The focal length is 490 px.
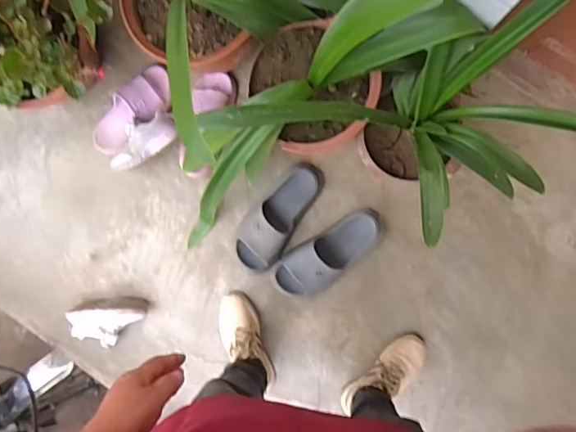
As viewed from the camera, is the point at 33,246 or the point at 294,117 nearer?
the point at 294,117

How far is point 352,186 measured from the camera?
3.743 ft

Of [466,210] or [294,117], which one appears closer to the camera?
[294,117]

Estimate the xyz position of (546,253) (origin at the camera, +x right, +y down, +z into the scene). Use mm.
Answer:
(579, 83, 1096)

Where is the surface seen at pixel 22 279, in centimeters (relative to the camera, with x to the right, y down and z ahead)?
(-65.1, 15.5, 118.2)

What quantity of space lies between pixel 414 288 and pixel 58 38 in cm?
91.2

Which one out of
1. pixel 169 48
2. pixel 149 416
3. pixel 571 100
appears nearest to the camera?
pixel 149 416

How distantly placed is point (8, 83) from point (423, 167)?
2.578 feet

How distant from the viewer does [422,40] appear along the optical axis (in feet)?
2.571

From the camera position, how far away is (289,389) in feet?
3.745

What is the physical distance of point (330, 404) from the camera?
44.61 inches

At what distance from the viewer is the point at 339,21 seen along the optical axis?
2.655 ft

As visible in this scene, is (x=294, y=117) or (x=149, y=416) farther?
(x=294, y=117)

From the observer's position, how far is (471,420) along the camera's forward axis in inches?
44.42

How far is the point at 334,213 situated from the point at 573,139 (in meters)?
0.553

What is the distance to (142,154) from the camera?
3.522ft

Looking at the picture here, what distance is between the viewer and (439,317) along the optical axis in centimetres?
112.8

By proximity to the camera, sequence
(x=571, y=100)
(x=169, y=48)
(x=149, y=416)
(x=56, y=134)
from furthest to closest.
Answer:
(x=56, y=134)
(x=571, y=100)
(x=169, y=48)
(x=149, y=416)

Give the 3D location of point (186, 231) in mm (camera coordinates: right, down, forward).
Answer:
(-244, 36, 1157)

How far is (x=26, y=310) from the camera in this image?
117.7 centimetres

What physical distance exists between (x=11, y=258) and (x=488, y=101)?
3.906 ft

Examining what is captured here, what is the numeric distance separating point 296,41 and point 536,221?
656mm

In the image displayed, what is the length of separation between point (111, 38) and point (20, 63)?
1.052 feet
